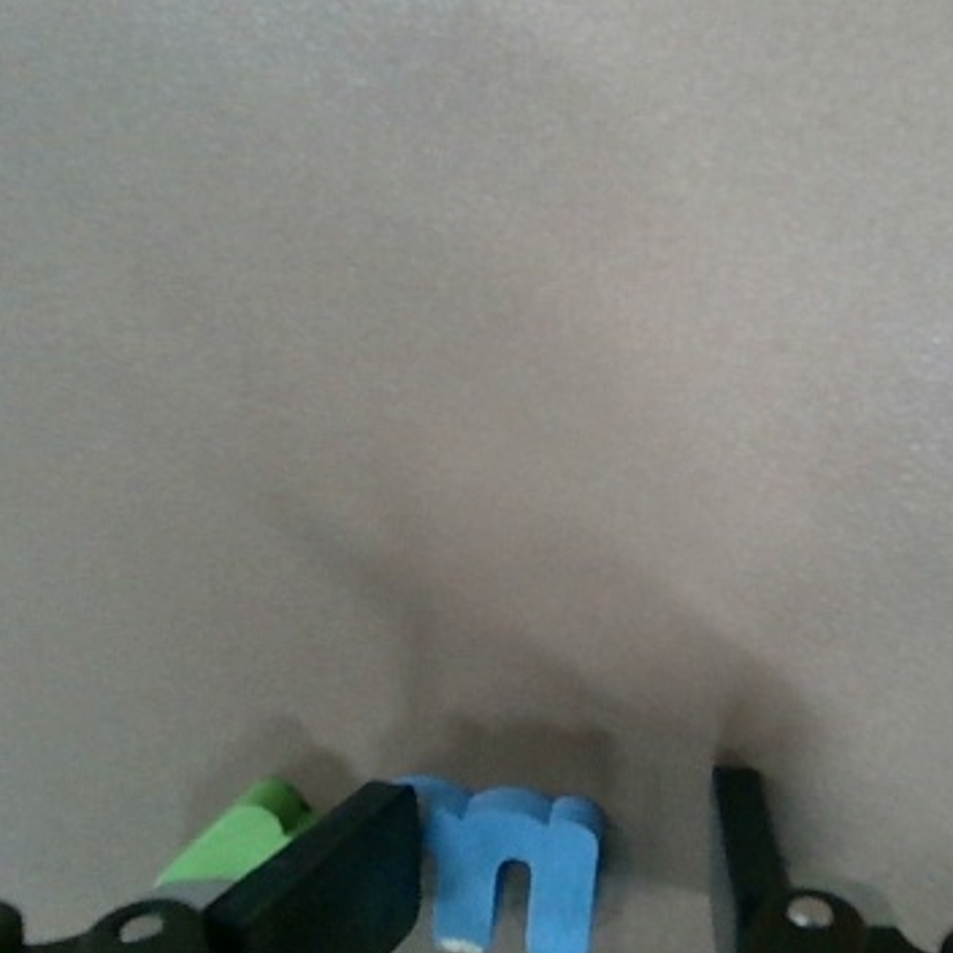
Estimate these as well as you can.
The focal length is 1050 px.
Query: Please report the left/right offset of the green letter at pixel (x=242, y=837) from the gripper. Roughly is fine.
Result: About 0.04 meters to the left.
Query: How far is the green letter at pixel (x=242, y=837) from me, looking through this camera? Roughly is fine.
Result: The depth is 0.14 meters.
